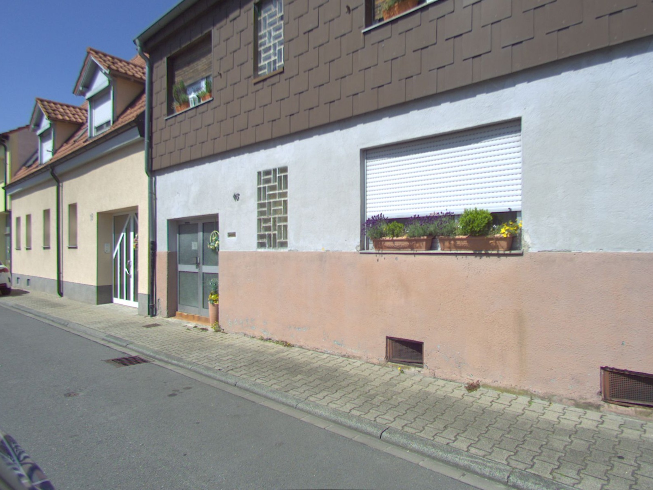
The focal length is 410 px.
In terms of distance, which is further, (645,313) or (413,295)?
(413,295)

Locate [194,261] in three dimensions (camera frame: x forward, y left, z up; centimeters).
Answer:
(818, 265, -33)

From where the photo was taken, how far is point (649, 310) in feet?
10.8

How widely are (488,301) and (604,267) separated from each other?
1.07m

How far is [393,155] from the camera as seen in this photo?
5064 mm

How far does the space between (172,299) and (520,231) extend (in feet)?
23.6

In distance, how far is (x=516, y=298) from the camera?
3975mm

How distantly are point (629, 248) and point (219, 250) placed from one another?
19.5 ft

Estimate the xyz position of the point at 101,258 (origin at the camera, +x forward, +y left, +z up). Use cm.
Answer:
(1130, 619, -36)

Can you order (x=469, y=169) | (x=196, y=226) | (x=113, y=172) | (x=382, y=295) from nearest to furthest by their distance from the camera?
1. (x=469, y=169)
2. (x=382, y=295)
3. (x=196, y=226)
4. (x=113, y=172)

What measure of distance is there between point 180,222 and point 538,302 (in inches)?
282

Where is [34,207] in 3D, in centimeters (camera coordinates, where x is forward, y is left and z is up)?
(1537, 1092, 138)

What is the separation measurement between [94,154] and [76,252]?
10.5 ft

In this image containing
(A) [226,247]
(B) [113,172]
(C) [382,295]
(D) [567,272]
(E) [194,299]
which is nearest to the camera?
(D) [567,272]

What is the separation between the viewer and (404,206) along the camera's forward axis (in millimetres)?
4954

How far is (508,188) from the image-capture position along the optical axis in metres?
4.16

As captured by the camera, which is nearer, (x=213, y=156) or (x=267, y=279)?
(x=267, y=279)

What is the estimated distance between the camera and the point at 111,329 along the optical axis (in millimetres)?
10453

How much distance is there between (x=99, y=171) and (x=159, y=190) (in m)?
3.29

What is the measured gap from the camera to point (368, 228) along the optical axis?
521 cm

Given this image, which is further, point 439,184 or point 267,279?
point 267,279

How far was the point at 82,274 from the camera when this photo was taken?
38.8 feet

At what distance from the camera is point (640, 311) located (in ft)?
10.9
